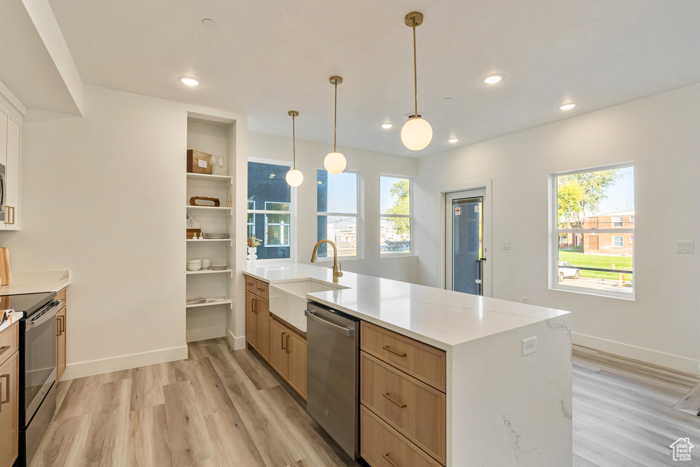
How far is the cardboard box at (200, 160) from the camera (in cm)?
366.2
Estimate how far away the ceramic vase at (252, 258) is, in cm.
448.8
